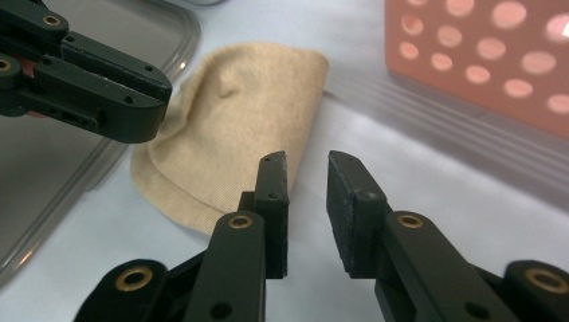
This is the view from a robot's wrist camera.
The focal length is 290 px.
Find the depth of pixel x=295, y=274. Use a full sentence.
In this image, the depth of pixel x=295, y=274 is roughly 0.131 m.
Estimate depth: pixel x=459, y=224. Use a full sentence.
From the lens, pixel x=459, y=224 is about 0.121 m away.
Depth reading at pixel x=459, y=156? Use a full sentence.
Pixel x=459, y=156 sits 0.131 m from the camera.
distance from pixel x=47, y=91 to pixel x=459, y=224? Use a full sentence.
The actual distance between pixel x=47, y=91 and pixel x=459, y=224 is close to 0.162 m.
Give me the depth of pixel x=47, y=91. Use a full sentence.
The camera's distance to pixel x=47, y=91 comes out to 0.096 m.
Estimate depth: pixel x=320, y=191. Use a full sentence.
Pixel x=320, y=191 sits 0.142 m from the camera.
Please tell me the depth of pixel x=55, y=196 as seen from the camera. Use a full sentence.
From where the picture was taken, pixel x=55, y=196 is about 0.183 m away.
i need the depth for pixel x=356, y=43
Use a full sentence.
The camera is separated from pixel x=356, y=43 by 0.169 m.
